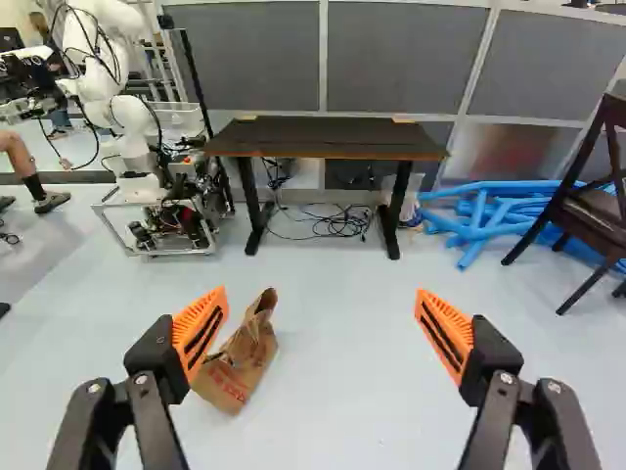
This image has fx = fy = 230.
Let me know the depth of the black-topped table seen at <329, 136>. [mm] around 1173mm
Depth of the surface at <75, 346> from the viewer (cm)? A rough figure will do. around 99cm
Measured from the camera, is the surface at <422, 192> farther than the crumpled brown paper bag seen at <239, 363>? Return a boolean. true
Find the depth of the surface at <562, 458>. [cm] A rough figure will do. around 7cm
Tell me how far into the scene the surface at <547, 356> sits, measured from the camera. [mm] around 975mm
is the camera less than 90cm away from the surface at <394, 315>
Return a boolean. false
